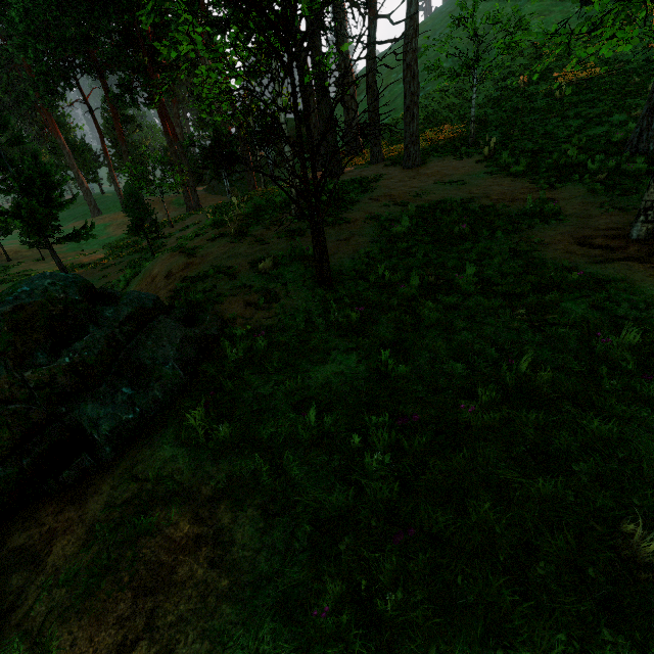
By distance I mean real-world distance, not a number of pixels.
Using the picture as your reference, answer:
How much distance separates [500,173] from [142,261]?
1828 centimetres

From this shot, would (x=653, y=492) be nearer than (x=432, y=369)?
Yes

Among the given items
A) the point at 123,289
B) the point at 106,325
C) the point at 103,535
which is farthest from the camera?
the point at 123,289

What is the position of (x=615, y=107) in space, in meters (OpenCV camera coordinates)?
(11.14, -8.46, 12.62)

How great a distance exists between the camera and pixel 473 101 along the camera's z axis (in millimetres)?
14906

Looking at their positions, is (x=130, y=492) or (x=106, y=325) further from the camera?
(x=106, y=325)

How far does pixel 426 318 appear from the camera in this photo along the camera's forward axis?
15.0ft

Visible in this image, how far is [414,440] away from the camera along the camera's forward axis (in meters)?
2.83

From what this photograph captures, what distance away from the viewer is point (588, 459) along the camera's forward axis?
2.60 m

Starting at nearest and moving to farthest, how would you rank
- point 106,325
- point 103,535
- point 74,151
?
point 103,535 → point 106,325 → point 74,151

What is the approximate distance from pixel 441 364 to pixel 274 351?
2.28 metres

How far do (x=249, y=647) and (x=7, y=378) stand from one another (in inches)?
141

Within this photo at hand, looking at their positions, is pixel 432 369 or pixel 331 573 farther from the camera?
pixel 432 369

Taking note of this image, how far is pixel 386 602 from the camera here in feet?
6.68

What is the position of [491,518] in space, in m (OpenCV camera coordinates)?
(1.17, 1.37, 2.34)

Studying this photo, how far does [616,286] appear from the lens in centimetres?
441

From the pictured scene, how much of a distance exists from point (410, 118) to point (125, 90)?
2377cm

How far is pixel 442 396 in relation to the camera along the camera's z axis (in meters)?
3.41

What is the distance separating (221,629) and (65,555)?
1762mm

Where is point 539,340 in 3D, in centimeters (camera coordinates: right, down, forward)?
(249, 16, 384)

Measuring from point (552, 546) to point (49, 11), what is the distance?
137 ft

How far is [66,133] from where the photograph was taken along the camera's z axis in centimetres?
4469

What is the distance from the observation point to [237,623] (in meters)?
2.21
